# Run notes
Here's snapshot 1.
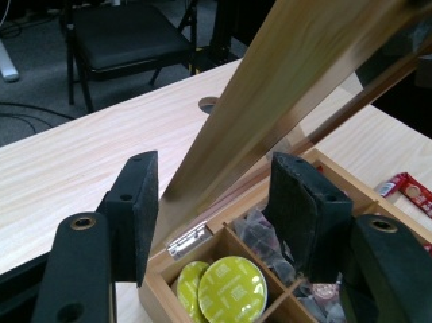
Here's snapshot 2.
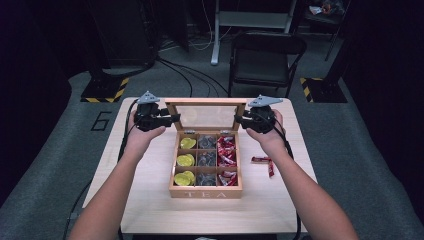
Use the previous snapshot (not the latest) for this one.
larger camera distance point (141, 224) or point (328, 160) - point (328, 160)
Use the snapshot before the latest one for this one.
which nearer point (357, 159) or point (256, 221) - point (256, 221)
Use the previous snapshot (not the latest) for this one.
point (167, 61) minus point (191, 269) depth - 30.7in
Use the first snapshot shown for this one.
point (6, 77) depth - 54.1in
